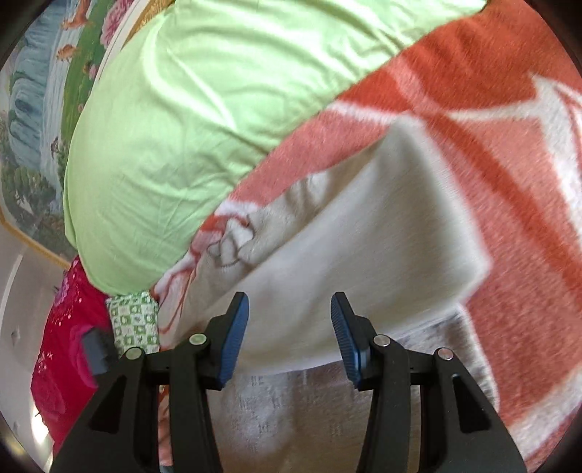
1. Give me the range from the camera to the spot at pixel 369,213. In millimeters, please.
Approximately 197 mm.
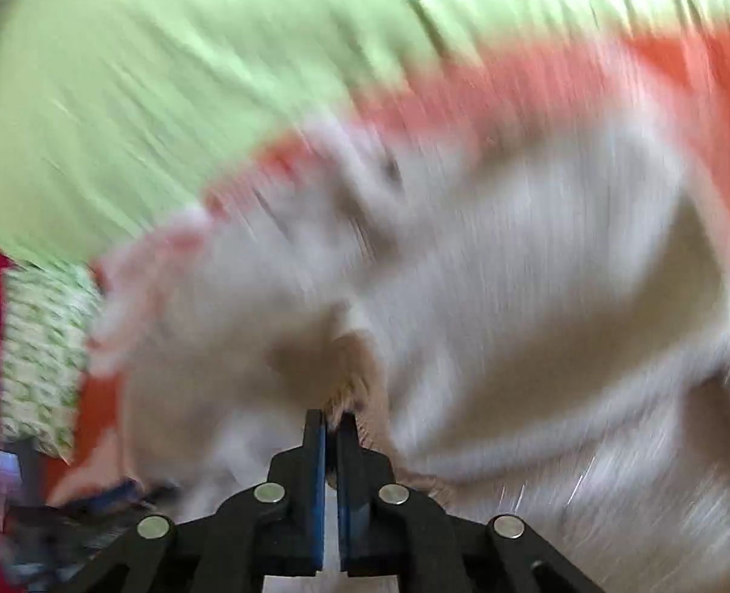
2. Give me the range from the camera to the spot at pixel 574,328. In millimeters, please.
Approximately 175 mm.
